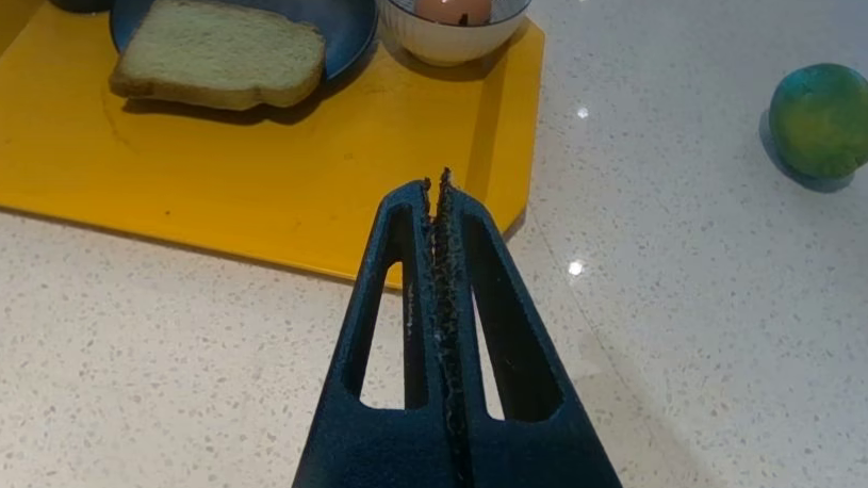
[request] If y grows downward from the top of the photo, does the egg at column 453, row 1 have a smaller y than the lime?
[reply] yes
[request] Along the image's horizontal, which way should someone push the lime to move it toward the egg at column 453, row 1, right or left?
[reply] left
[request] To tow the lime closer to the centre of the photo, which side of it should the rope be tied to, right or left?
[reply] left
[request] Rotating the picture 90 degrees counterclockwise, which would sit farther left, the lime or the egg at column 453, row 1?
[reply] the egg
